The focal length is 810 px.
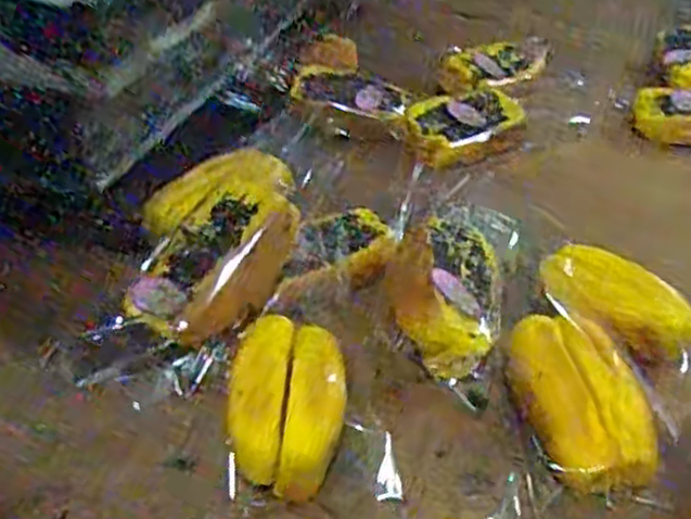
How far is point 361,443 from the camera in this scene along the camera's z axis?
466 mm

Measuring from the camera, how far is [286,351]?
48.2 centimetres

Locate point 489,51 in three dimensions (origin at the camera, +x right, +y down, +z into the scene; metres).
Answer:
(0.160, -0.231, 0.888)

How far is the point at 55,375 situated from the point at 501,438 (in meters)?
0.255

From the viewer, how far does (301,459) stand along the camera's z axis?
0.445m

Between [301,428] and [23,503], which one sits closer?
[23,503]

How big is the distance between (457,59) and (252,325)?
1.504 feet

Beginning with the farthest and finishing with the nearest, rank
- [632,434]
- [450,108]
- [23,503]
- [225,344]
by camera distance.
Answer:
1. [450,108]
2. [225,344]
3. [632,434]
4. [23,503]

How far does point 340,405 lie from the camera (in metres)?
0.465

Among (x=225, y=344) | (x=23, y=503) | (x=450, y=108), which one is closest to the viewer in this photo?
(x=23, y=503)

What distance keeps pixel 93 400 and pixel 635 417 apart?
30.3 centimetres

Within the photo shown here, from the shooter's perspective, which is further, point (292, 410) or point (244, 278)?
point (244, 278)

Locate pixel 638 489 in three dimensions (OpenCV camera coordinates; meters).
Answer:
(0.160, 0.125, 0.429)

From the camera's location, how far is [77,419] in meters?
0.439

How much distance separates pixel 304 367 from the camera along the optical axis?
0.474 m

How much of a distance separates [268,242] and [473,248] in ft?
0.479

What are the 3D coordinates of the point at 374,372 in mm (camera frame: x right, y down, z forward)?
(19, 72, 515)

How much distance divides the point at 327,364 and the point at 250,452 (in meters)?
0.072

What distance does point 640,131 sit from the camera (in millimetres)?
833

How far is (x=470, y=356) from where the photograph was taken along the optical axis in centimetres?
50.3

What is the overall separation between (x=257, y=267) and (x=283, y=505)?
6.48 inches

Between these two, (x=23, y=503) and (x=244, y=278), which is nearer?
(x=23, y=503)

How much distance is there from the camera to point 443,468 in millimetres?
470
